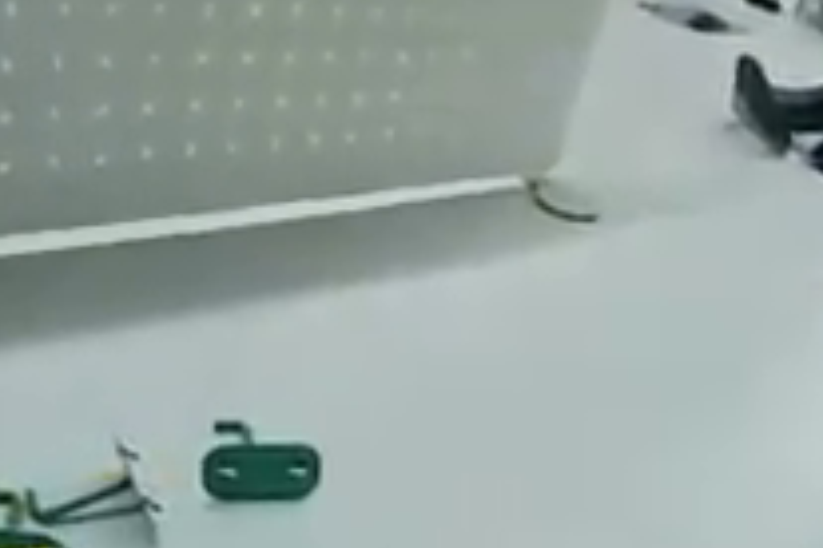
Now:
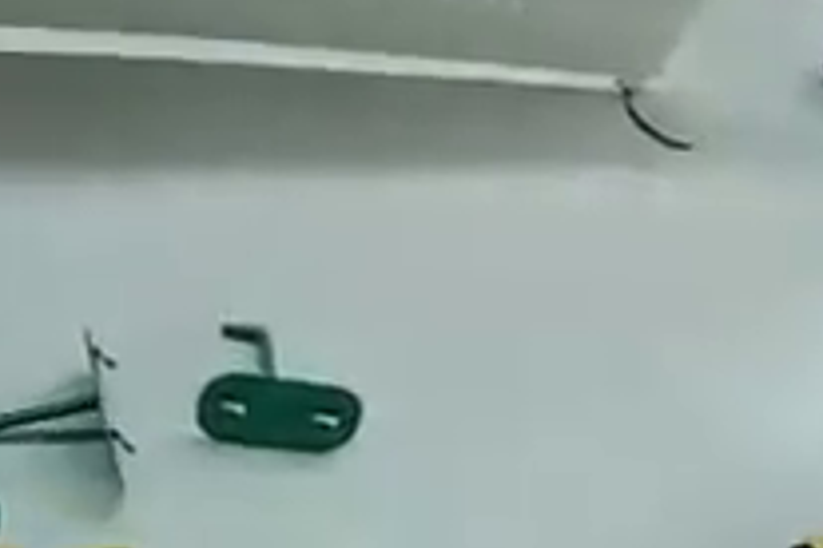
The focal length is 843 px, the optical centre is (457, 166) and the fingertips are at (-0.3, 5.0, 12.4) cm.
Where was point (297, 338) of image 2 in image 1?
[272, 424]
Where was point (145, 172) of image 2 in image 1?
[136, 325]
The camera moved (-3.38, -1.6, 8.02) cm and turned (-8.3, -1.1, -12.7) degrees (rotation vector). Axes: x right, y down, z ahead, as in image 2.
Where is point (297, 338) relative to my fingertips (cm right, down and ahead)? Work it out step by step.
Match in image 1: (272, 424)
Lens distortion: too large to triangulate
Depth by eye ≈ 25.8 cm
Right of the camera ≈ -5.0 cm
Down from the camera ≈ 5.4 cm
Offset = (right, down, depth) - fingertips = (-5.0, 5.4, 25.8) - (-0.3, 5.0, 12.4) = (-4.7, 0.4, 13.4) cm
Between the fingers? no
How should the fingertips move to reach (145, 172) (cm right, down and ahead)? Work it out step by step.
Match in image 1: (136, 325)
Lens distortion: too large to triangulate
Depth by eye ≈ 28.5 cm
Right of the camera ≈ -11.1 cm
Down from the camera ≈ 0.2 cm
Offset = (right, down, depth) - fingertips = (-11.1, 0.2, 28.5) - (-0.3, 5.0, 12.4) = (-10.8, -4.8, 16.1) cm
Between the fingers? no
